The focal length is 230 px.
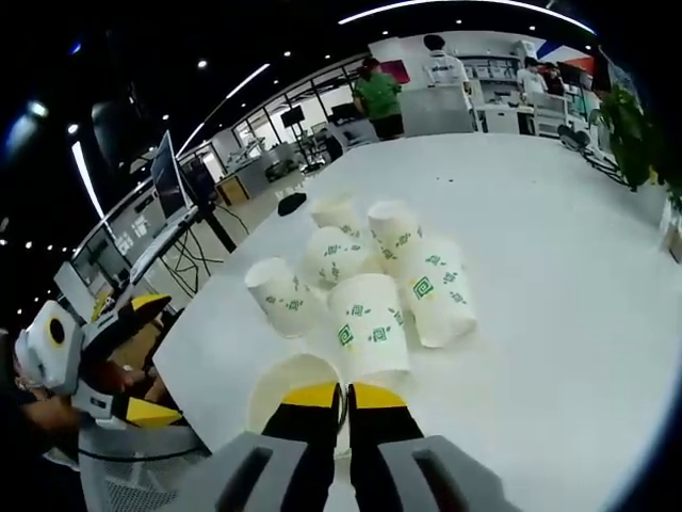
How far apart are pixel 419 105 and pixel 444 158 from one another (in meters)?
0.957

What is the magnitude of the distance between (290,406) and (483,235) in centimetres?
31.7

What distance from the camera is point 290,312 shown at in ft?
0.807

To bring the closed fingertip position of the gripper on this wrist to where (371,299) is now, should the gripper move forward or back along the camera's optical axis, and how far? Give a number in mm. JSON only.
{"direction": "forward", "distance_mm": 56}

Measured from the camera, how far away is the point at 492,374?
0.491 feet

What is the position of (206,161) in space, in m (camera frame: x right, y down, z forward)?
(-3.629, -3.041, 4.586)

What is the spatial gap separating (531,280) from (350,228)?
0.857 feet

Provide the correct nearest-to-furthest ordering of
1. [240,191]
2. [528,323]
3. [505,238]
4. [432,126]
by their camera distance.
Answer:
[528,323], [505,238], [432,126], [240,191]

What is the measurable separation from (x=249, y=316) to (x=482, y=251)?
0.352m

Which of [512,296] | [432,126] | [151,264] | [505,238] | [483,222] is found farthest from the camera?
[432,126]

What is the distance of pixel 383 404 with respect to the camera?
0.085 metres

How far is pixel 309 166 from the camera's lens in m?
4.482

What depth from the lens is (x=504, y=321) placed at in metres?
0.178

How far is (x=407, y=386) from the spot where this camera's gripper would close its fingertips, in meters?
0.080

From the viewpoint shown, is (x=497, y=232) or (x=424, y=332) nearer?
(x=424, y=332)

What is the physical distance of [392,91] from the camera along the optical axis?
156.0cm

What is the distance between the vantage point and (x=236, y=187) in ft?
14.079

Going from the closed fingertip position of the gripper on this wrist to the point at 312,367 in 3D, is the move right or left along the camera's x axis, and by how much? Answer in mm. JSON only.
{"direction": "left", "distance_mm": 28}

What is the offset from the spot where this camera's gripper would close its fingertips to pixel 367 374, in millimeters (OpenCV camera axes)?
(7, 19, 28)

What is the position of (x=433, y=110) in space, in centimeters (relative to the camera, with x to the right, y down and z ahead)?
(58.0, -106.1, 106.0)

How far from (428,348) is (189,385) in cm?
34.5

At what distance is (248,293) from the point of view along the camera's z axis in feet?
1.230

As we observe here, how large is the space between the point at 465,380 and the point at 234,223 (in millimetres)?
4199

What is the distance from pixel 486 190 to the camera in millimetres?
354

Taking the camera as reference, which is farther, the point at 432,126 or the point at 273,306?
the point at 432,126

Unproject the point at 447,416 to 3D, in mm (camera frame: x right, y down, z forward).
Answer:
(85, 115, 143)
